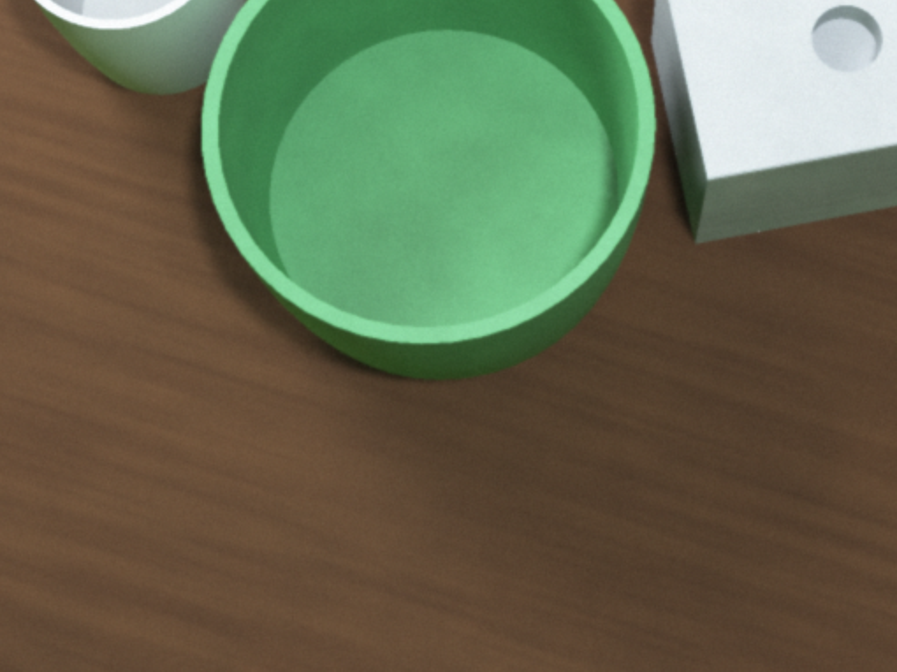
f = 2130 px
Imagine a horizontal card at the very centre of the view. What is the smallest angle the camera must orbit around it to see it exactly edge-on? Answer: 77°.
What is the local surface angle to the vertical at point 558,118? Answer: 90°.
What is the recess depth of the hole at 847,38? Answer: 1.0 centimetres.
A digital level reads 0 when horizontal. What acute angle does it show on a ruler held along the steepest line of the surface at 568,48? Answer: 85°.
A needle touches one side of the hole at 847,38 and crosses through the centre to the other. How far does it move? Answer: 1.9 centimetres.
